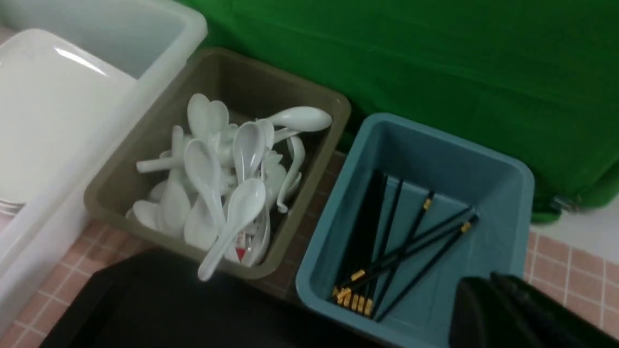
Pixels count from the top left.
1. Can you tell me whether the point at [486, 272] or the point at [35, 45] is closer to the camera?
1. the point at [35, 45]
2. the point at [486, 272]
2
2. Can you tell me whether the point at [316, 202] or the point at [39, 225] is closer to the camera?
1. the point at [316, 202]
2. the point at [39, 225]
2
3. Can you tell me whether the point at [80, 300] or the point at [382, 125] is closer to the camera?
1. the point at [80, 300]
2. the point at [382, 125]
1
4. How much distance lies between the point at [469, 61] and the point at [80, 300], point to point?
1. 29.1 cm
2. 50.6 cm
2
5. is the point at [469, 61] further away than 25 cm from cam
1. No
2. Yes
2
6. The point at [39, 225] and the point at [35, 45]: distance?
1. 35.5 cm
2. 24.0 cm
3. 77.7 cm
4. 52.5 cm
1
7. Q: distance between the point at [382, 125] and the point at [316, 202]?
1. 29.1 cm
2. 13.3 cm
2
